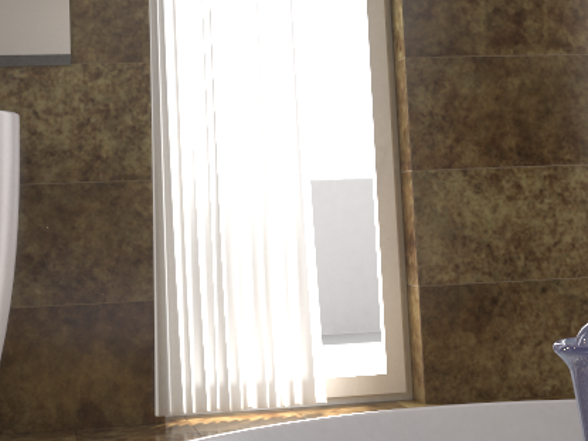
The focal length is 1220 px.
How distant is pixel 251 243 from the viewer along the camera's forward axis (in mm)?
3708

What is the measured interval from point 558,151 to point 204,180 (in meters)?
1.16

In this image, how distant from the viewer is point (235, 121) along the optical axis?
146 inches

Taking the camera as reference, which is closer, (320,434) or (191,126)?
(320,434)

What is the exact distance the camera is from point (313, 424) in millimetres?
2363

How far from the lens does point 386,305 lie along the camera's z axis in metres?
3.95

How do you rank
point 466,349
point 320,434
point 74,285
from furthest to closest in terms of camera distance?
point 466,349 → point 74,285 → point 320,434

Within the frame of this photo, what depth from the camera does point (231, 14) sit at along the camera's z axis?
3717 mm

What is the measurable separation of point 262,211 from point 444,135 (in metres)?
0.64

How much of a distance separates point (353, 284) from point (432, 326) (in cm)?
261

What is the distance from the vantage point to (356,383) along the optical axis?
3.93 m

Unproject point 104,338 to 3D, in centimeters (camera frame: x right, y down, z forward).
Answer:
(-56, 34, 366)

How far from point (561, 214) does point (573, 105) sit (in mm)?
354

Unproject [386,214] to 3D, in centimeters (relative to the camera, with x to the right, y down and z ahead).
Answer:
(29, -2, 395)

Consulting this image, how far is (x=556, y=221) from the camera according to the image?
3969mm

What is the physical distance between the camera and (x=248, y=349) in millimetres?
3749

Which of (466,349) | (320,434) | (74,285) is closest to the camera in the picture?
(320,434)

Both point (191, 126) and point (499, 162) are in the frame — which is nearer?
point (191, 126)

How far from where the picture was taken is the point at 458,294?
3.90m

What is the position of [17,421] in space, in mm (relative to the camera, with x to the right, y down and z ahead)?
(-798, 573, 3607)

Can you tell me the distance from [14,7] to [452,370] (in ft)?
5.70

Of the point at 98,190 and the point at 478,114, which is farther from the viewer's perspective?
the point at 478,114

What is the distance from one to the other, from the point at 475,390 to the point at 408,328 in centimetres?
28
